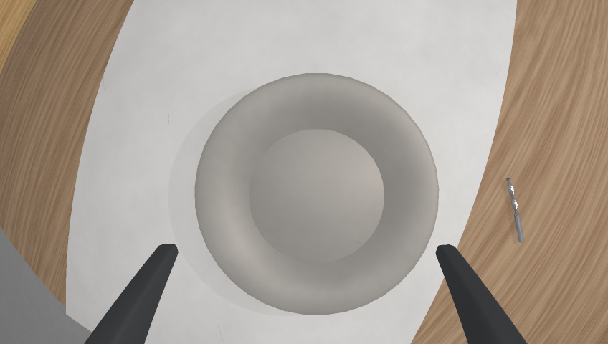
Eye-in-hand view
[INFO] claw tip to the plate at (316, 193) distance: 14.1 cm
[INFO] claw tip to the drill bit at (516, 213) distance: 22.2 cm
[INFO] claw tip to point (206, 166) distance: 15.1 cm
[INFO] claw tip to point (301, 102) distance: 14.7 cm
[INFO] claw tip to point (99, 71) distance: 26.8 cm
